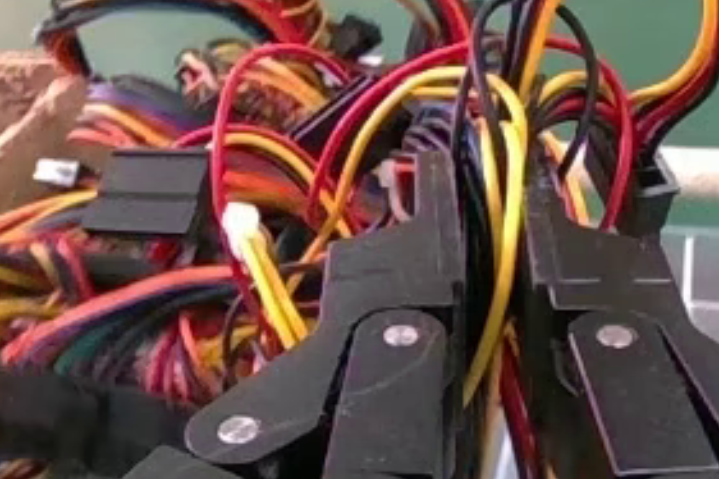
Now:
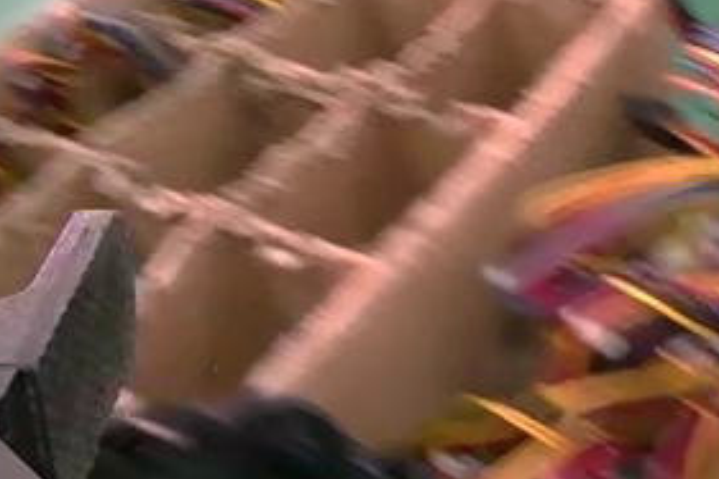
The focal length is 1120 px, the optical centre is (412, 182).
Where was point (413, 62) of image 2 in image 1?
out of view
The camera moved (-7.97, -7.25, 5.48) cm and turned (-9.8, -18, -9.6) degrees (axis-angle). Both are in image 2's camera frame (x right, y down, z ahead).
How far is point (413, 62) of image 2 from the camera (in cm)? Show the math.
Same point in image 1: out of view, so can't triangulate
Estimated depth ≈ 50.3 cm
